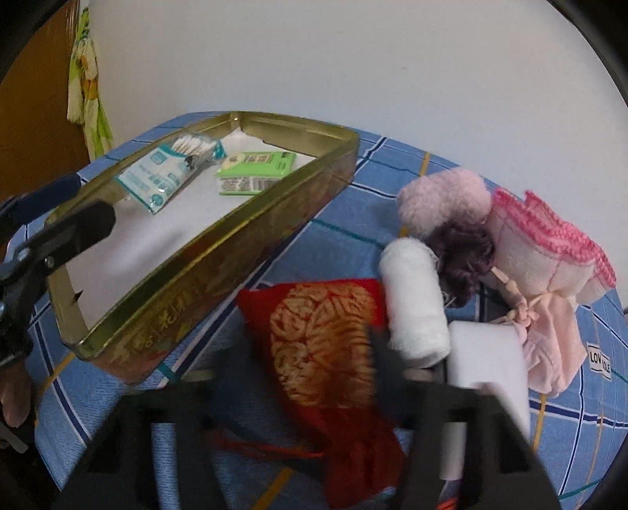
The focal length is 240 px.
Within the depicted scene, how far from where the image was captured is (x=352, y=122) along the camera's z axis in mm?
362

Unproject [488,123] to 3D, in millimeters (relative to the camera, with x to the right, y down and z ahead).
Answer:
(275, -221, 236)

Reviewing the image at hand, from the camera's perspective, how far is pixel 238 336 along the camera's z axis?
0.369ft

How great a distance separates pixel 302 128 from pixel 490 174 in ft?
1.02

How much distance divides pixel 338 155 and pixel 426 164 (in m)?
0.17

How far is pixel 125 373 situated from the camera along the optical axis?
0.08 meters

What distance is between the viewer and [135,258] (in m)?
0.14

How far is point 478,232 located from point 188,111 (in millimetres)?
715

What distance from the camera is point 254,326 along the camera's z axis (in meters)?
0.09

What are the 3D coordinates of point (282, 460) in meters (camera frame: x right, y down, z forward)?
(-0.010, 0.078, 0.074)

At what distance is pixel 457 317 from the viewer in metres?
0.12

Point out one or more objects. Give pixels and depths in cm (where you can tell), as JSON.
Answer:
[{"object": "white roll", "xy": [416, 298], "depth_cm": 10.2}, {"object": "counter", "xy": [373, 165], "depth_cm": 24.6}, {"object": "red pouch", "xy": [322, 337]}]

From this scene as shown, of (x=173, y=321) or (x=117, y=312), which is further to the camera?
(x=173, y=321)

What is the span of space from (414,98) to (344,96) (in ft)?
0.39

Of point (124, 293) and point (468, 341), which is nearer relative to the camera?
point (468, 341)

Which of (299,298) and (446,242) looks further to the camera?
(446,242)

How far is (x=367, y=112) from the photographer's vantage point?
13.24 inches

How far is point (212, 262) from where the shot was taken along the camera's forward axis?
0.358 ft
